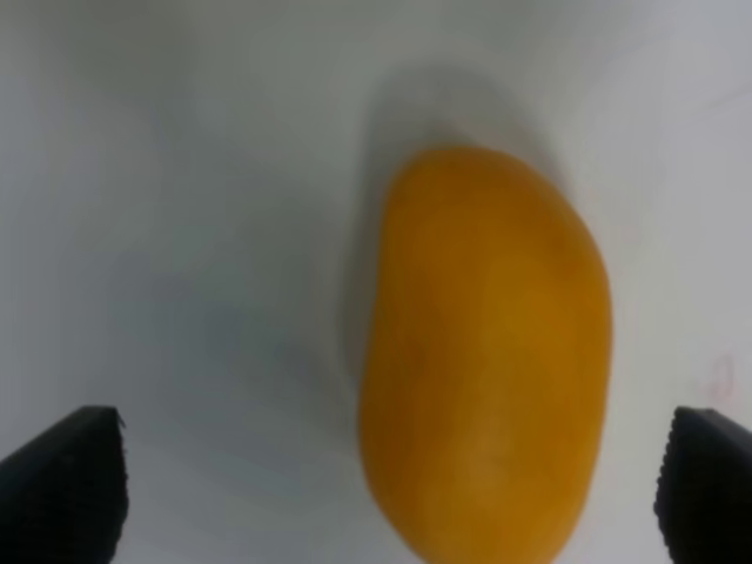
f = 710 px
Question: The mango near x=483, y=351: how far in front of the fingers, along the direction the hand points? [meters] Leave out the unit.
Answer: 0.045

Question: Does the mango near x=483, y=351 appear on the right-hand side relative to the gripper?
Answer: Yes

